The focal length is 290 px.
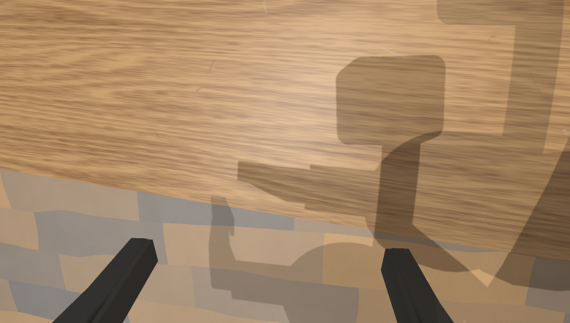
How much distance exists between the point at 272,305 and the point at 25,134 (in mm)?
217

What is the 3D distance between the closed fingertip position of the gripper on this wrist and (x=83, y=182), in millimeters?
170

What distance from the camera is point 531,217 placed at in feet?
0.509

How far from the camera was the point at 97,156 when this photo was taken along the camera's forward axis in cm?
20.3

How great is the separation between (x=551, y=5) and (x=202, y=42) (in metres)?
0.174

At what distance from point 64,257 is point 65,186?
2.44 inches

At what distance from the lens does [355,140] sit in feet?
0.540

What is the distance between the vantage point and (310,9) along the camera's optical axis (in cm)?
15.4

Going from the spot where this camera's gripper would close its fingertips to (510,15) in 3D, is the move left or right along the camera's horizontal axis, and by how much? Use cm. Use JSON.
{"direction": "right", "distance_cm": 11.3}

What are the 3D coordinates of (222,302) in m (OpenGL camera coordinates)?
(-0.046, -0.102, -0.211)

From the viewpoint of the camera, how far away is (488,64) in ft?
0.470

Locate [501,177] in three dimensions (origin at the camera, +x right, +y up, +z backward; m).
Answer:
(0.114, -0.008, -0.154)

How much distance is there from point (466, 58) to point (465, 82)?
0.037ft

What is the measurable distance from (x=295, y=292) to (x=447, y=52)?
0.169 meters

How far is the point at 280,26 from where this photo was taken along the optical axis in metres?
0.159

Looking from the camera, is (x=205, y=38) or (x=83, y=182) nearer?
(x=205, y=38)

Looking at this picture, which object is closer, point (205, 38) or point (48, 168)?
point (205, 38)

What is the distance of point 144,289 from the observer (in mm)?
224

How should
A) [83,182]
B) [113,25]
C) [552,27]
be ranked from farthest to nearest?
1. [83,182]
2. [113,25]
3. [552,27]

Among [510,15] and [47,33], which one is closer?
[510,15]

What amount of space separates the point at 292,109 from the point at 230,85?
0.040 m

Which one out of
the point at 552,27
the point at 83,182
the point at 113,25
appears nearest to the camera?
the point at 552,27

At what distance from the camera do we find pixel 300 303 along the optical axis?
0.198 metres

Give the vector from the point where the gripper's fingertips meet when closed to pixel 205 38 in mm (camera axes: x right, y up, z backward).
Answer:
(-39, 108, -53)

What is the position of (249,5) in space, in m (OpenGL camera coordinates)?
(-0.019, 0.086, -0.160)

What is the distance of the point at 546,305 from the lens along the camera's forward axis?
16.5cm
